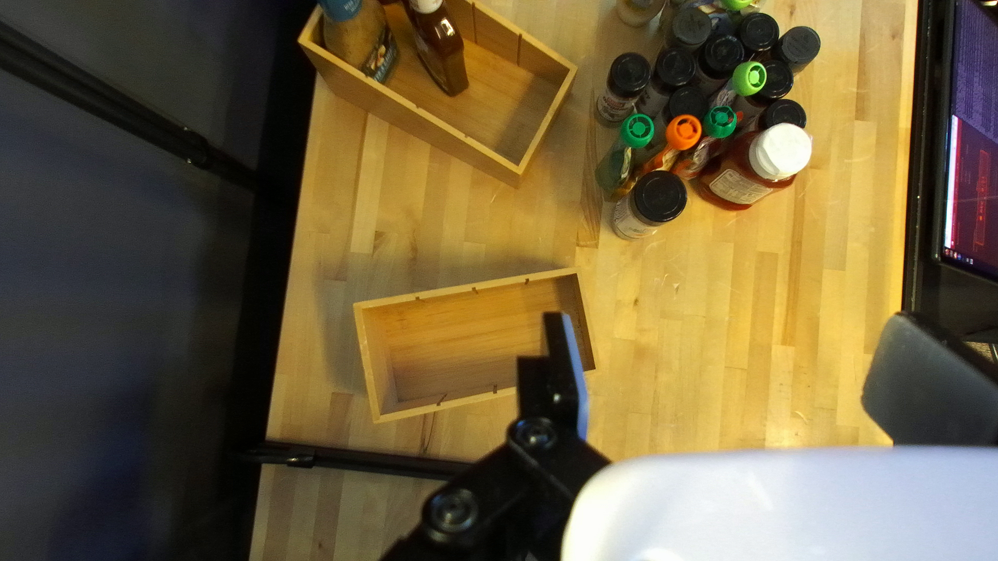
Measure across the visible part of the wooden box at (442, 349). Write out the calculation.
Real size ≈ 26.3 cm
Opposite edges: (363, 363), (587, 325)
Size in the image = √((587 − 363)² + (363 − 325)²) = 227 px
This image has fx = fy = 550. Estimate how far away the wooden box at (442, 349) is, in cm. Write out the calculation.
Distance from the camera = focal length × real size / size in the image = 550 × 26.3 / 227 = 63.7 cm
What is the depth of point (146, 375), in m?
0.666
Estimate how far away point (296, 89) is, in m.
0.927
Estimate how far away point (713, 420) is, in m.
0.669
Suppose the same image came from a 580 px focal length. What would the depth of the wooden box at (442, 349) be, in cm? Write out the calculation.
Distance from the camera = focal length × real size / size in the image = 580 × 26.3 / 227 = 67.2 cm
